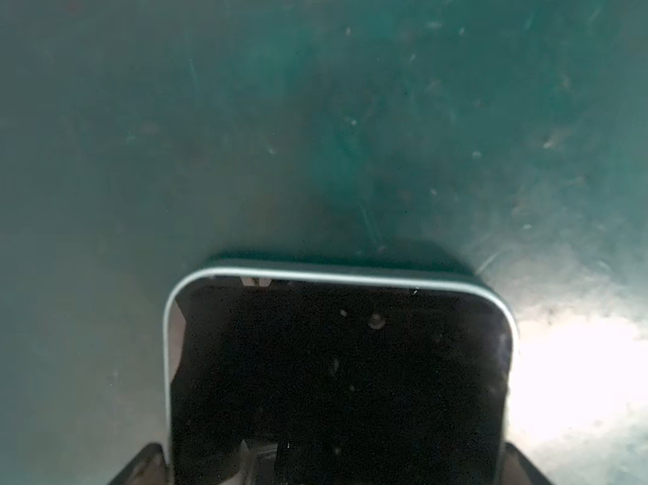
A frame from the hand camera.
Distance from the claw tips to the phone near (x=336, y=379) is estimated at 2.2 cm.
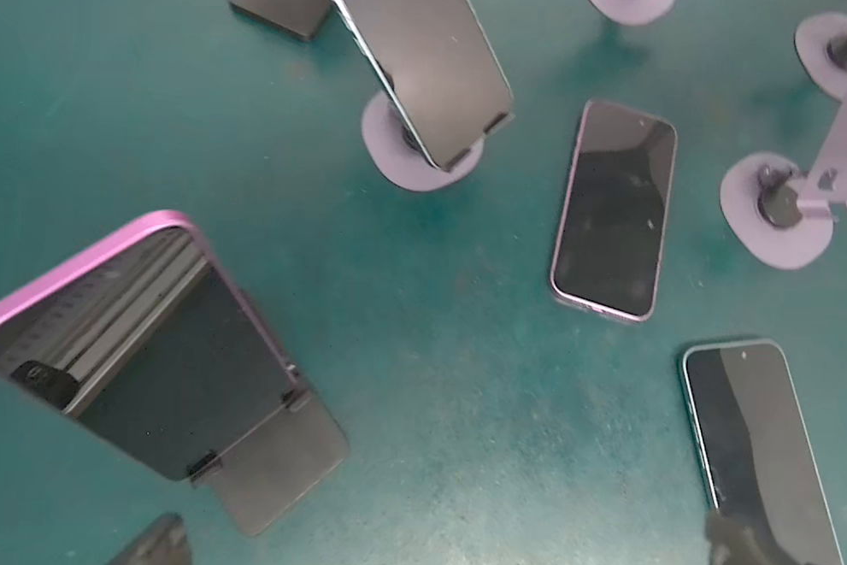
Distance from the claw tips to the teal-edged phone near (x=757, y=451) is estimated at 33.6 cm.
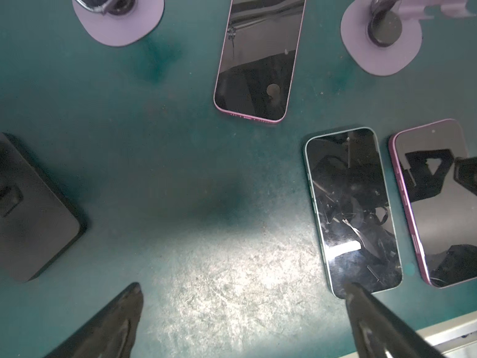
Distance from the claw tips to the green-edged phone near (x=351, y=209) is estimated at 15.0 cm.
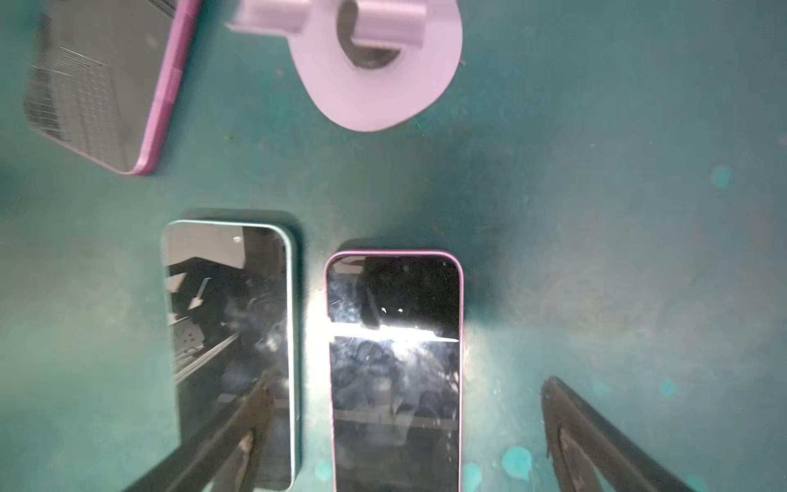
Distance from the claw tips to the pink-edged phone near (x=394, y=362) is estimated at 5.6 cm.
